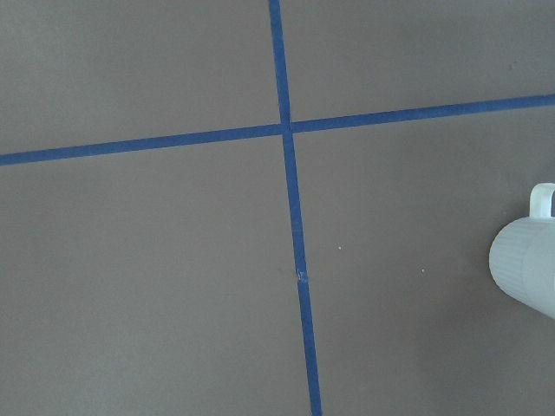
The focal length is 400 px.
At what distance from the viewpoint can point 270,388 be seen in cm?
37.4

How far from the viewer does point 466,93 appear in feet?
1.191

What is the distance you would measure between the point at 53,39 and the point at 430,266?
0.400 m

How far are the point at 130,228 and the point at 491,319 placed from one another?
343 millimetres

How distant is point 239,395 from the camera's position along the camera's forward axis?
1.229 feet

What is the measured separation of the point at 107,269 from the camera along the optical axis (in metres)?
0.371

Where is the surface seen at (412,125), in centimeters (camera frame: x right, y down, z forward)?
(12.1, -7.7, 36.5)

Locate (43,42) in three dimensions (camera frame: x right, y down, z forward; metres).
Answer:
(-0.212, -0.153, 0.363)

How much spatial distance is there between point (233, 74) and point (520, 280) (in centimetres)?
29.7

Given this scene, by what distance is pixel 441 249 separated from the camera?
369mm

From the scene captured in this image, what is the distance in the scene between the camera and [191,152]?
14.44 inches

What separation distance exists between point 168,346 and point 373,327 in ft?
0.623

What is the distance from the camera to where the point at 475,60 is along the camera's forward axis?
0.362 metres

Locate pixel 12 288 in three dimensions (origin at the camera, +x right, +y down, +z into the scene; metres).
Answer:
(-0.246, 0.072, 0.372)

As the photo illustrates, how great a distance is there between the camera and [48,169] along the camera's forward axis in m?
0.368

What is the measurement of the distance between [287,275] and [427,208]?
0.142 m

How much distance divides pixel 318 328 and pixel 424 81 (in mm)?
244

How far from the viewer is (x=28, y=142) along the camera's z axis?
36.7 cm
